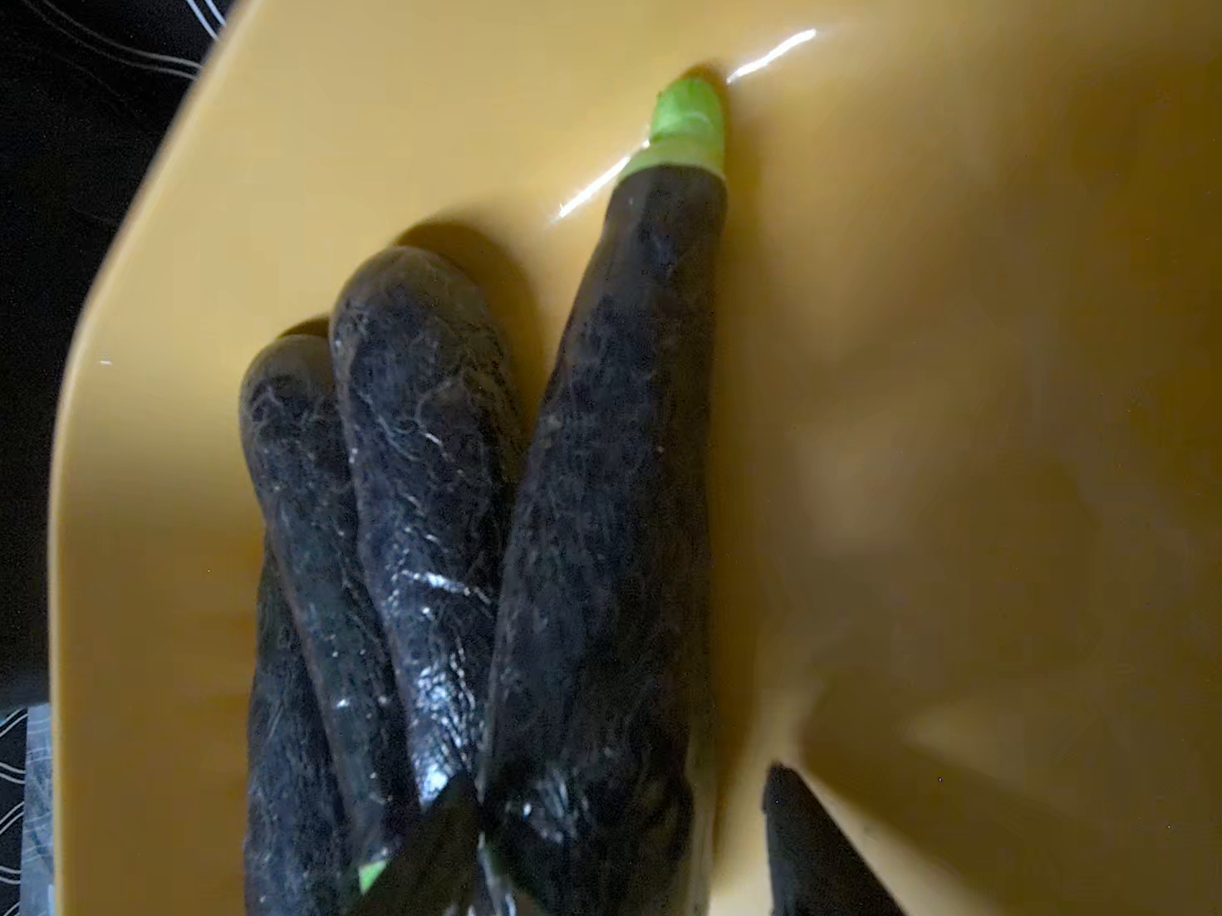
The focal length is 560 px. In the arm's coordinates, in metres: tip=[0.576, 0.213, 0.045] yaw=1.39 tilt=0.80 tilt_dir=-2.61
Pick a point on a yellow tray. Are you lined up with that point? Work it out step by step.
Yellow tray: pixel (1080, 483)
Going straight down, the gripper lands at: (630, 803)
Error right in the picture ≈ 0.064 m
Error up in the picture ≈ 0.049 m
Picture right, in the arm's axes = (cos(yaw), sin(yaw)) = (cos(1.39), sin(1.39)) = (0.180, 0.984)
Picture up, in the arm's axes = (-sin(yaw), cos(yaw)) = (-0.984, 0.180)
Move = error right · picture right + error up · picture up = 0.064 · (0.180, 0.984) + 0.049 · (-0.984, 0.180) = (-0.037, 0.072) m
Target = tip + move = (0.576, 0.213) + (-0.037, 0.072) = (0.539, 0.285) m
Length of the move = √((-0.037)² + 0.072²) = 0.081 m
Lined up (within 0.02 m)? 0.081 ≥ 0.02, so no
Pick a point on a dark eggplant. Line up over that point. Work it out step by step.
Dark eggplant: pixel (294, 448)
Going straight down, the gripper lands at: (630, 803)
Error right in the picture ≈ -0.087 m
Error up in the picture ≈ 0.062 m
Picture right, in the arm's axes = (cos(yaw), sin(yaw)) = (cos(1.39), sin(1.39)) = (0.180, 0.984)
Picture up, in the arm's axes = (-sin(yaw), cos(yaw)) = (-0.984, 0.180)
Move = error right · picture right + error up · picture up = -0.087 · (0.180, 0.984) + 0.062 · (-0.984, 0.180) = (-0.077, -0.074) m
Target = tip + move = (0.576, 0.213) + (-0.077, -0.074) = (0.499, 0.139) m
Length of the move = √((-0.077)² + (-0.074)²) = 0.107 m
Already lined up (within 0.02 m)? 0.107 ≥ 0.02, so no
